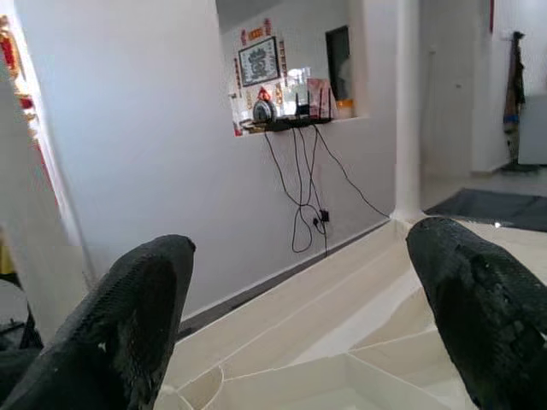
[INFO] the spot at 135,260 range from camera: 8 centimetres
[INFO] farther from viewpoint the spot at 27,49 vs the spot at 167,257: the spot at 27,49
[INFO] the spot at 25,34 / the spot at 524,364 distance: 136 centimetres
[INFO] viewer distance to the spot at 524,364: 6 centimetres
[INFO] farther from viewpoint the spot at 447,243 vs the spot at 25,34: the spot at 25,34
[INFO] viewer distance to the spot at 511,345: 6 centimetres
